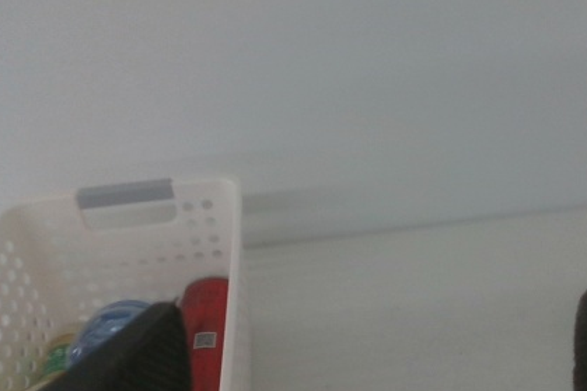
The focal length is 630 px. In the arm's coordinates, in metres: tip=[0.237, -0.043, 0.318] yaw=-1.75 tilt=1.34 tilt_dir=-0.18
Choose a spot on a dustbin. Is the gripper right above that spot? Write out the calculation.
Dustbin: at (123, 230)
Where the gripper would land: below the image
Error right in the image: about -0.192 m
Error up in the image: about 0.315 m
Image right, in the arm's axes = (cos(yaw), sin(yaw)) = (cos(-1.75), sin(-1.75)) = (-0.178, -0.984)
Image up, in the arm's axes = (-sin(yaw), cos(yaw)) = (0.984, -0.178)
Move = error right * image right + error up * image up = -0.192 * (-0.178, -0.984) + 0.315 * (0.984, -0.178) = (0.344, 0.133) m
Target = tip + move = (0.237, -0.043) + (0.344, 0.133) = (0.581, 0.090) m
Distance to move = sqrt(0.344^2 + 0.133^2) = 0.369 m
Lined up (within 0.02 m)? 0.369 >= 0.02, so no
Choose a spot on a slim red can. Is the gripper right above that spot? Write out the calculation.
Slim red can: at (205, 334)
Where the gripper would land: below the image
Error right in the image: about -0.122 m
Error up in the image: about 0.247 m
Image right, in the arm's axes = (cos(yaw), sin(yaw)) = (cos(-1.75), sin(-1.75)) = (-0.178, -0.984)
Image up, in the arm's axes = (-sin(yaw), cos(yaw)) = (0.984, -0.178)
Move = error right * image right + error up * image up = -0.122 * (-0.178, -0.984) + 0.247 * (0.984, -0.178) = (0.265, 0.076) m
Target = tip + move = (0.237, -0.043) + (0.265, 0.076) = (0.502, 0.033) m
Distance to move = sqrt(0.265^2 + 0.076^2) = 0.276 m
Lined up (within 0.02 m)? 0.276 >= 0.02, so no
